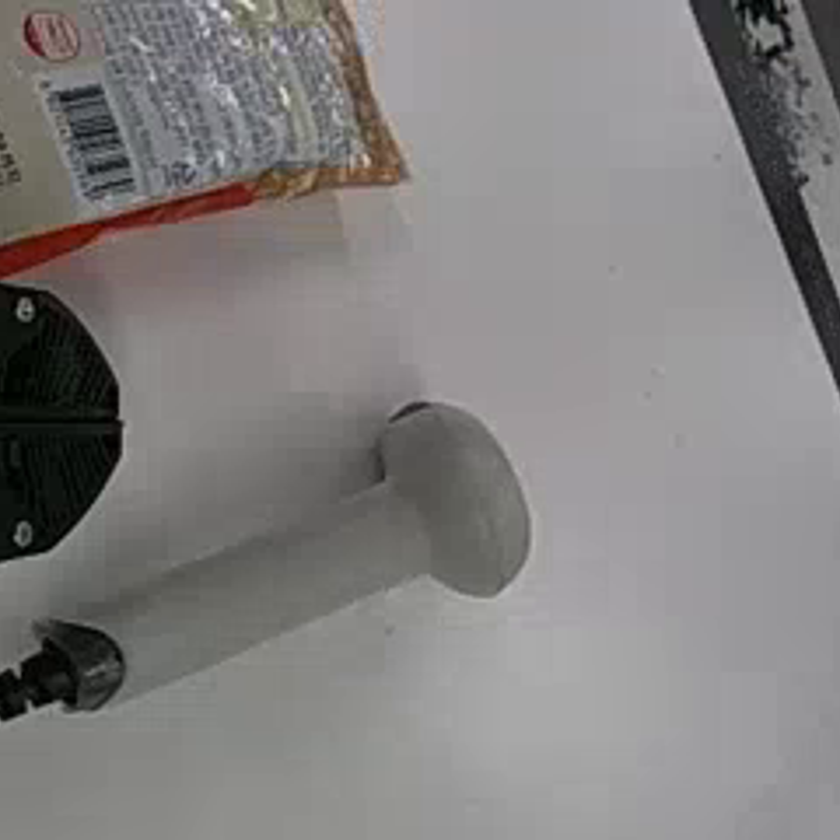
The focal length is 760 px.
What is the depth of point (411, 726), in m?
0.285
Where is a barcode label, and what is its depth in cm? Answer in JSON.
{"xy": [99, 159], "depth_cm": 22.5}
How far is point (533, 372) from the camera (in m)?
0.355
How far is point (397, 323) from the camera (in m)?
0.318
